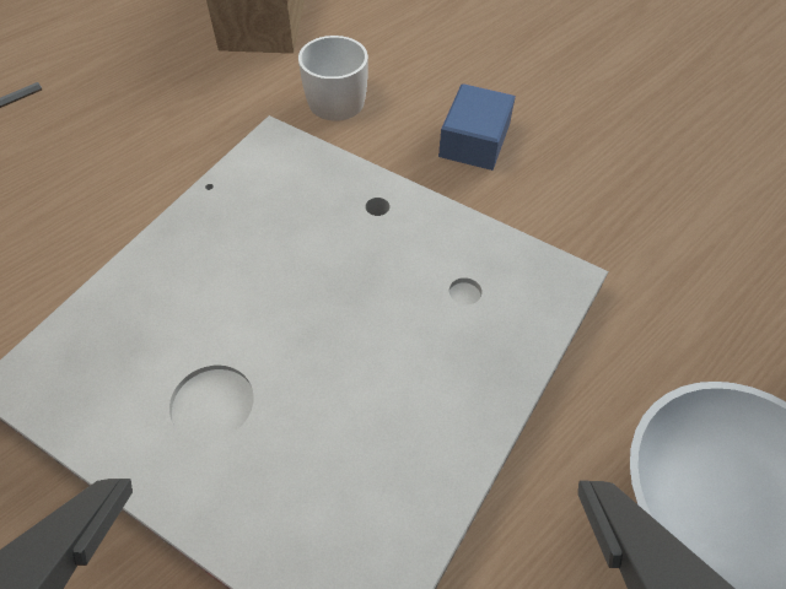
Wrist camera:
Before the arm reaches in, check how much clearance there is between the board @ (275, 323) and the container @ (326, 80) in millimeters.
25
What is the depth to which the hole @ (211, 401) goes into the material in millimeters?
4
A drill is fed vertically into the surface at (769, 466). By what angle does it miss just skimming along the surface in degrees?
79
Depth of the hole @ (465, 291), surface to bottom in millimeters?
4
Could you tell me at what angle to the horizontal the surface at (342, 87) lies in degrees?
89
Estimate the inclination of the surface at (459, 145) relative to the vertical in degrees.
0
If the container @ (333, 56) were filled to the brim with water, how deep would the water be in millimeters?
25
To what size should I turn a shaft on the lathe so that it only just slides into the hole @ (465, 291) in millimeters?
15
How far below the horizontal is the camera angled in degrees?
56
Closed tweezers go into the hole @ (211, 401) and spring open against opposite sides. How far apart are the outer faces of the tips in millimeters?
33
